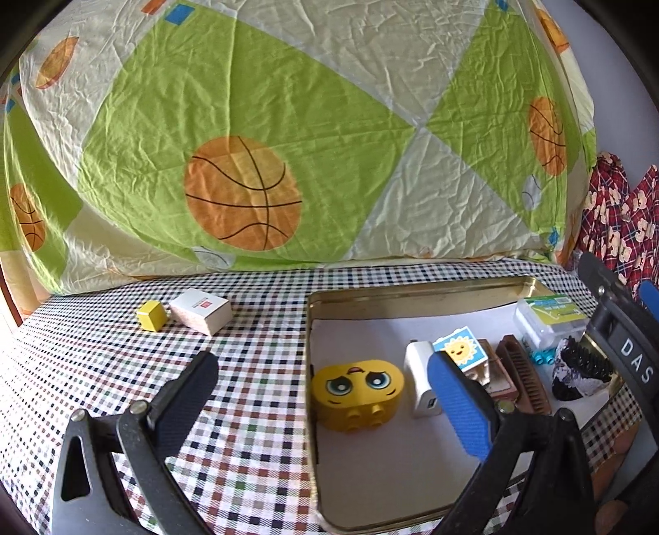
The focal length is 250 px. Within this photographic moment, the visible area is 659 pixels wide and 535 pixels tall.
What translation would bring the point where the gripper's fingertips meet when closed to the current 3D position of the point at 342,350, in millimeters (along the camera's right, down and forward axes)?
(19, 28, 92)

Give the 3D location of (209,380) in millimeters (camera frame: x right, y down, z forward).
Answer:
(-47, 42, 93)

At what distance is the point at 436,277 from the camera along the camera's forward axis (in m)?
0.34

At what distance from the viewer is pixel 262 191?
11.76 inches

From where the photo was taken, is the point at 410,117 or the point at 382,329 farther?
the point at 410,117

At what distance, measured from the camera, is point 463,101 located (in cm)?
25.3

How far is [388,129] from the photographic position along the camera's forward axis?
0.899 ft

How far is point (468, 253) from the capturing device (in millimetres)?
369

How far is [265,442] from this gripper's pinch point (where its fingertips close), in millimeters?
92

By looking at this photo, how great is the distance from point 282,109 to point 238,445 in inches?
13.55

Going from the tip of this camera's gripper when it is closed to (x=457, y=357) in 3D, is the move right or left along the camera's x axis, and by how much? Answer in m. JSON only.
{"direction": "right", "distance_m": 0.095}

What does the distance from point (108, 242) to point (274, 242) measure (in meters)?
0.31

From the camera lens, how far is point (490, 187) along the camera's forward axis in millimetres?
317

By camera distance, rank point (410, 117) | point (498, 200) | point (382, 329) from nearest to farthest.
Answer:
point (382, 329) < point (410, 117) < point (498, 200)

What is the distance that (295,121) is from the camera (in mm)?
261

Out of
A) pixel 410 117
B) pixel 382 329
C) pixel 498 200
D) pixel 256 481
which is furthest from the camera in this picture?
pixel 498 200

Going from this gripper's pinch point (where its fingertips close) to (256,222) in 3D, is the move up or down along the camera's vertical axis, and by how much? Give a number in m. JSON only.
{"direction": "up", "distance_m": 0.111}

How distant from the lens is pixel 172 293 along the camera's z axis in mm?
338

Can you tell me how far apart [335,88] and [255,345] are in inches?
12.42

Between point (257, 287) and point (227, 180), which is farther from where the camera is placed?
point (257, 287)

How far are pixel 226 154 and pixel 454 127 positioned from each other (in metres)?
0.31

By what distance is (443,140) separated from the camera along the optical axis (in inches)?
11.13

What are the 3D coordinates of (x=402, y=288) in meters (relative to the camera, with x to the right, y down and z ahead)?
(0.079, 0.007, 0.240)

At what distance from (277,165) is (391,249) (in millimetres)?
199

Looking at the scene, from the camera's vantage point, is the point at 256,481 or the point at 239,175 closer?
the point at 256,481

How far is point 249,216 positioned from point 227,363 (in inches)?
7.32

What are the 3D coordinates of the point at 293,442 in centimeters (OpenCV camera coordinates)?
(-2.0, 11.4, 15.2)
